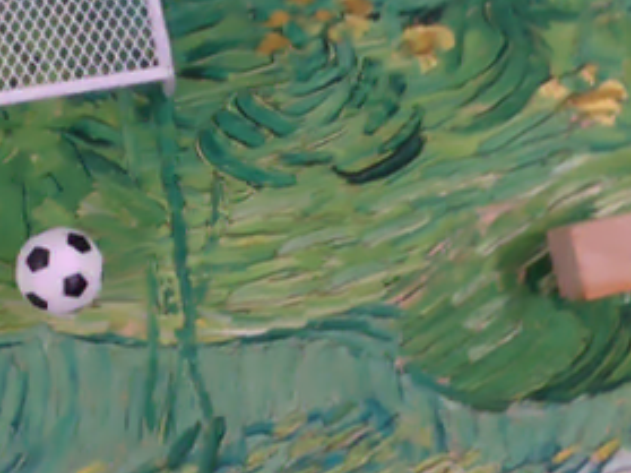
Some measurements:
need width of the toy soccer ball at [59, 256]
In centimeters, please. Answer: approx. 3.3 cm
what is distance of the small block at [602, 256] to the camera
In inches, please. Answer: approx. 16.3 in
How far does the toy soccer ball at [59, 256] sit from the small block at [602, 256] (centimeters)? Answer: approx. 21.8 cm
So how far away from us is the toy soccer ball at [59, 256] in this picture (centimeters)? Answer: approx. 40.3 cm
